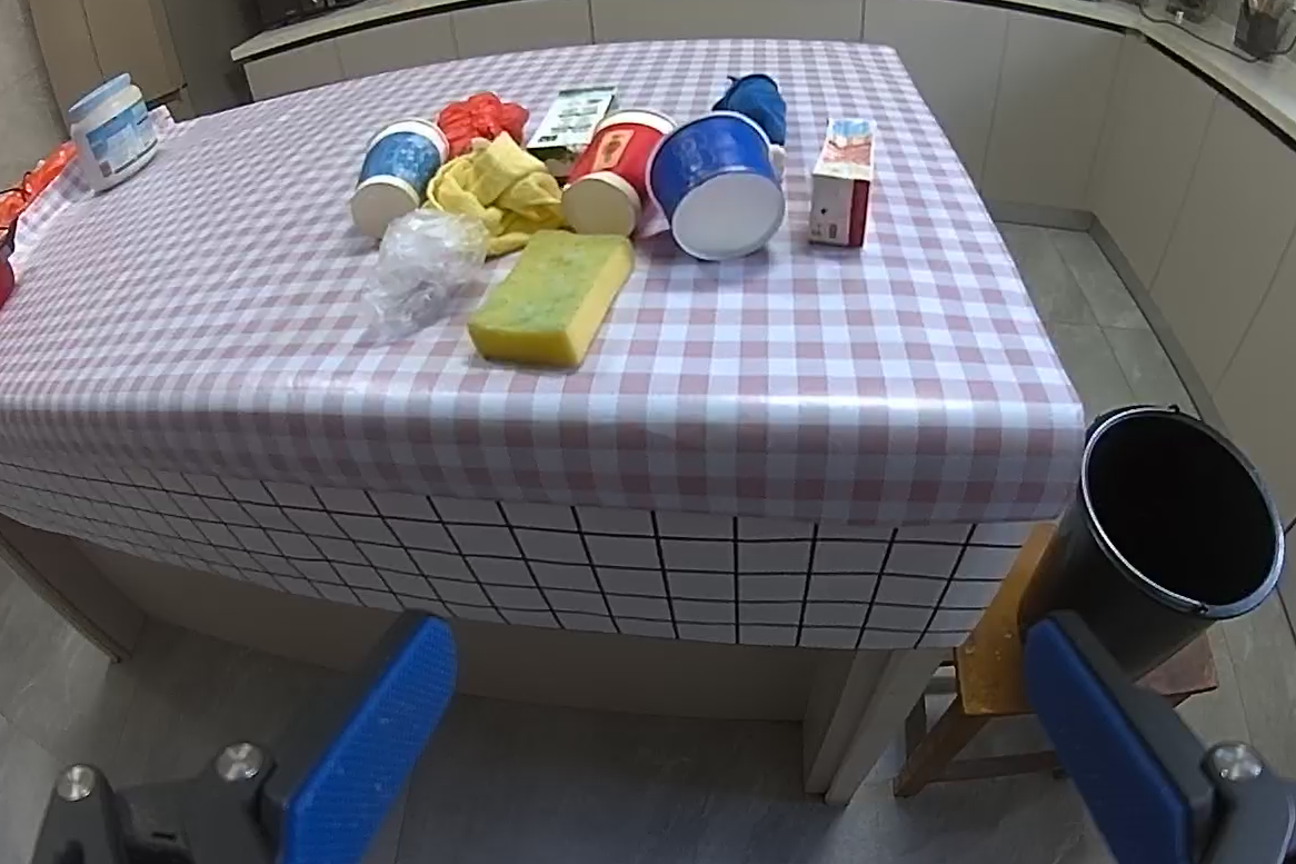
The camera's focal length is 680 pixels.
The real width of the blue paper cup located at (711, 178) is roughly 7.0cm.
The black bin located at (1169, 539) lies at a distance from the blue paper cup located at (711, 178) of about 65.1cm.
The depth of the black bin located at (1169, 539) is 65.4cm.
